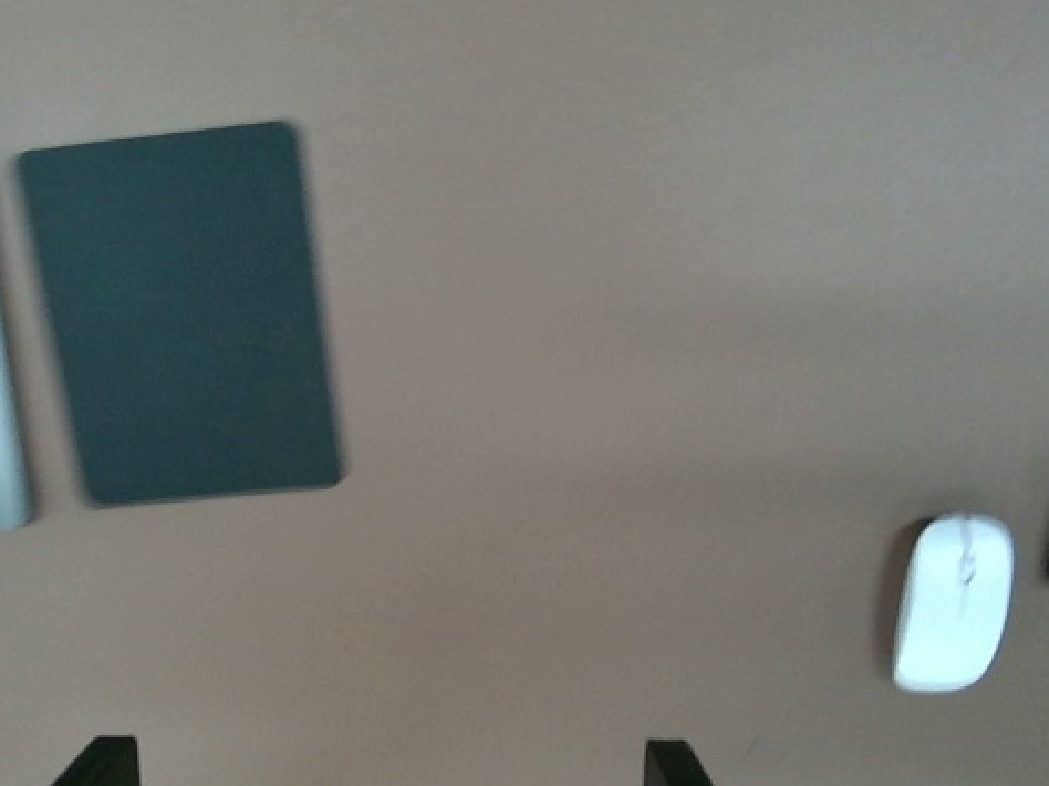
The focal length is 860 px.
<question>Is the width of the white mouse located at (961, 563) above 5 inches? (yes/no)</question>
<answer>no</answer>
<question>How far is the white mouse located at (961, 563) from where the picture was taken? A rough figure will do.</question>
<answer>The camera is 20 inches from the white mouse located at (961, 563).</answer>
